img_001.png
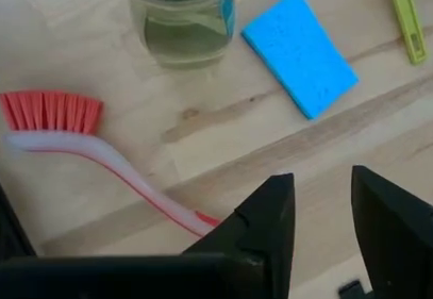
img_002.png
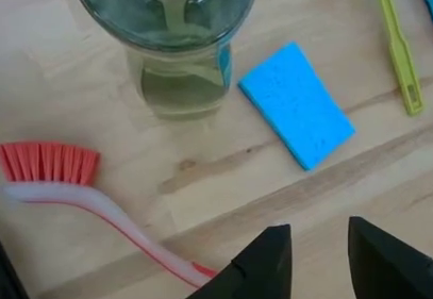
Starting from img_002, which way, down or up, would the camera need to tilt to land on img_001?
down
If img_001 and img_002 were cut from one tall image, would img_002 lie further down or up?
up
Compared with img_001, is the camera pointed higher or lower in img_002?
higher
